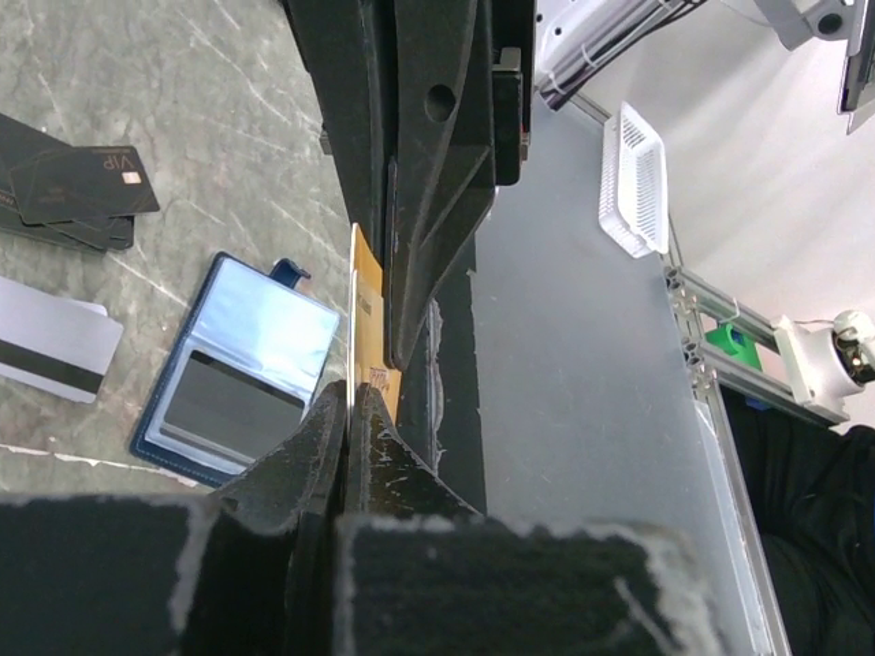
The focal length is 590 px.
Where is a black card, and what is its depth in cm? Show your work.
Pixel: (77, 183)
Endpoints: (13, 190), (146, 176)
Size in the image = √((146 − 13)² + (190 − 176)²) = 134 px
True size ≈ 8.3 cm
Distance from the camera = focal length × true size ÷ size in the image = 590 × 8.3 ÷ 134 = 36.5 cm
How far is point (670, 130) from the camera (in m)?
1.16
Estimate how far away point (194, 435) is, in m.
0.36
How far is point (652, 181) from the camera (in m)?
0.86
